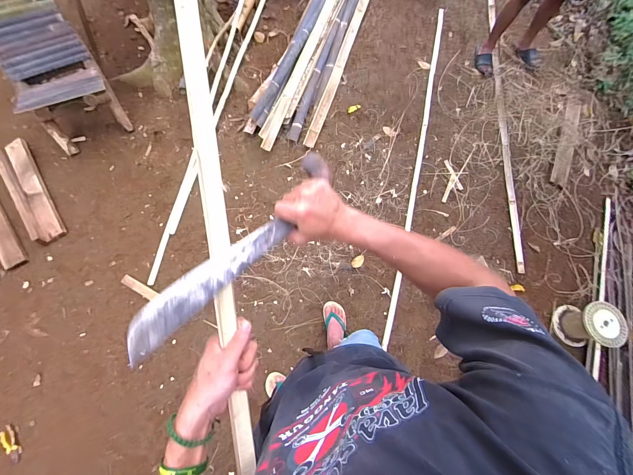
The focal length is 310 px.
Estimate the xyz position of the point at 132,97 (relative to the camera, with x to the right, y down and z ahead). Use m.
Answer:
(-1.209, -0.921, 2.032)

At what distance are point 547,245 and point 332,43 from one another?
5.839ft

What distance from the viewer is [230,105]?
194.3cm

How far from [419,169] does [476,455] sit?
1688 millimetres

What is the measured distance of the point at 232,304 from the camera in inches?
16.84

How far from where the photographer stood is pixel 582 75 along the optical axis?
2.023m

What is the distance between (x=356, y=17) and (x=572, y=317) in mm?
2229

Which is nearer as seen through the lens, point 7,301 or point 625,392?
point 625,392

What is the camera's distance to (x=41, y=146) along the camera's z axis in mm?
1857

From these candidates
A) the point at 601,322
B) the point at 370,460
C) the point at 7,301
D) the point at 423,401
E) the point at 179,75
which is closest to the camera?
the point at 370,460

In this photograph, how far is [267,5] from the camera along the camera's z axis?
212.8 cm

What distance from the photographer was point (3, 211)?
1.693m

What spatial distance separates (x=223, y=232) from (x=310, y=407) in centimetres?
29.0

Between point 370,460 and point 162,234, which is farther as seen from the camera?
point 162,234

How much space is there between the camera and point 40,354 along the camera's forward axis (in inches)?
59.04

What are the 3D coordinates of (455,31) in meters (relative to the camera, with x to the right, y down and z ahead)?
(1.000, -1.481, 2.141)

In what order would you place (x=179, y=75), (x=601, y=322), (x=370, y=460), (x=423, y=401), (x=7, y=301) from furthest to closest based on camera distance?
(x=179, y=75) > (x=7, y=301) > (x=601, y=322) > (x=423, y=401) > (x=370, y=460)

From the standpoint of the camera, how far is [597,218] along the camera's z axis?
5.146ft

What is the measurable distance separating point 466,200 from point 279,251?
106.8 cm

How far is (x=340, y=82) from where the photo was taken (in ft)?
6.375

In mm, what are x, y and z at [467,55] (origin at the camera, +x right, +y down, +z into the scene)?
(1047, -1261, 2065)

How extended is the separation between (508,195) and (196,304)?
180.8 centimetres
